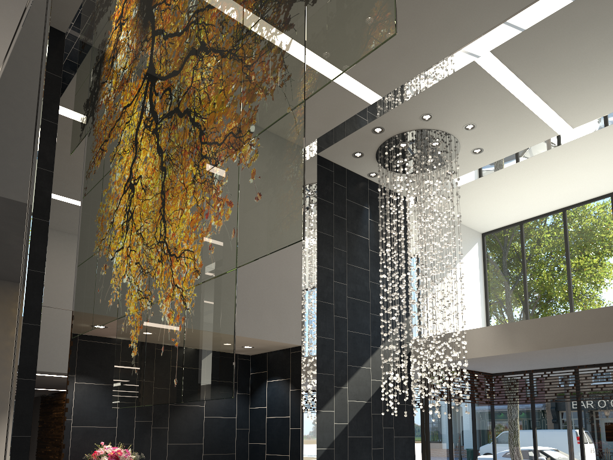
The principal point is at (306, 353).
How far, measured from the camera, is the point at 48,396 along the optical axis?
5246 millimetres

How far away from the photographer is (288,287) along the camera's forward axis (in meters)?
7.54

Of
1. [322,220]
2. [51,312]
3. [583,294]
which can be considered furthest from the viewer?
[583,294]

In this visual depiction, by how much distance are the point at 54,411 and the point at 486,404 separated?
8.41 metres

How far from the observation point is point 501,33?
575 centimetres

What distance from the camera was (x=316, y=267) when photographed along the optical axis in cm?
796

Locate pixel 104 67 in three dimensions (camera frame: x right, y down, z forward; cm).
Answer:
(-158, -224, 404)

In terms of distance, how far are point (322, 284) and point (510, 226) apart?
5293 millimetres

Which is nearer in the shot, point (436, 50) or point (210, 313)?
point (210, 313)

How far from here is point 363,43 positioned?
178cm

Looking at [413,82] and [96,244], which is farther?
[413,82]

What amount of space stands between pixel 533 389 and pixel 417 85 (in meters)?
6.22

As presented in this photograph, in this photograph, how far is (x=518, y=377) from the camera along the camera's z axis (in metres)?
10.5

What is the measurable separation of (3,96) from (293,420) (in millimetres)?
6503

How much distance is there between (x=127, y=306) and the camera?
10.3 ft

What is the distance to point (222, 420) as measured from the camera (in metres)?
8.05

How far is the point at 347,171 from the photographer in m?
8.70

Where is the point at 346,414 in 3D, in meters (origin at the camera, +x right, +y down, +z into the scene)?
(0.63, 0.94, 8.03)

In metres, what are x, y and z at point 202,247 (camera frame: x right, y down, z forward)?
(-0.50, -0.52, 2.51)

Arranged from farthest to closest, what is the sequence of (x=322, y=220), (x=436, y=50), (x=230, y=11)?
(x=322, y=220) > (x=436, y=50) > (x=230, y=11)

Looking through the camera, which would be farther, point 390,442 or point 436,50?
point 390,442

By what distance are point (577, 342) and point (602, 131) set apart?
3.14 metres

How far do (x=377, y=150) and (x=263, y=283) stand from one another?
293cm
